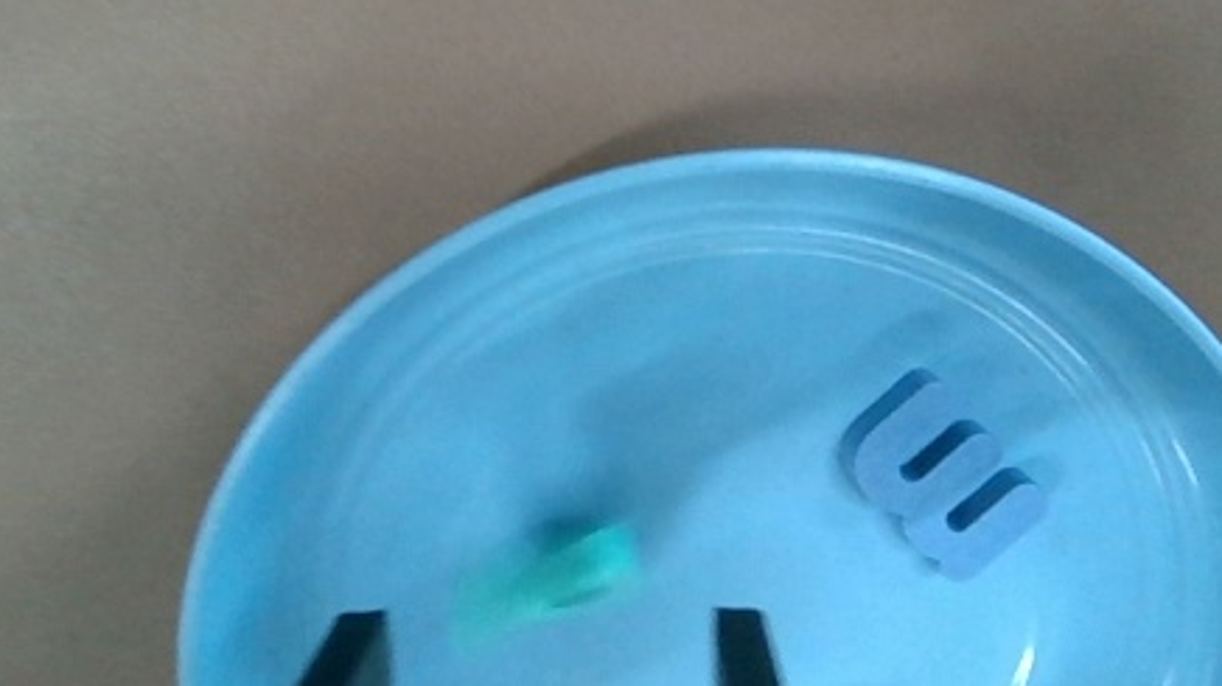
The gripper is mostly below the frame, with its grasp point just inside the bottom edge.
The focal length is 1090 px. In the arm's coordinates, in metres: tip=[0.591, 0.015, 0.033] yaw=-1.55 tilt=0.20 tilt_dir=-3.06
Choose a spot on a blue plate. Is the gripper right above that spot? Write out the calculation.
Blue plate: pixel (752, 273)
Spot straight below the gripper: (560, 539)
Offset right in the image ≈ 0.034 m
Offset up in the image ≈ 0.050 m
Image right, in the arm's axes = (cos(yaw), sin(yaw)) = (cos(-1.55), sin(-1.55)) = (0.021, -1.000)
Image up, in the arm's axes = (-sin(yaw), cos(yaw)) = (1.000, 0.021)
Move = offset right · image right + offset up · image up = 0.034 · (0.021, -1.000) + 0.050 · (1.000, 0.021) = (0.051, -0.033) m
Target = tip + move = (0.591, 0.015) + (0.051, -0.033) = (0.642, -0.018) m
Distance to move = √(0.051² + (-0.033)²) = 0.061 m
Lined up (within 0.02 m)? 0.061 ≥ 0.02, so no
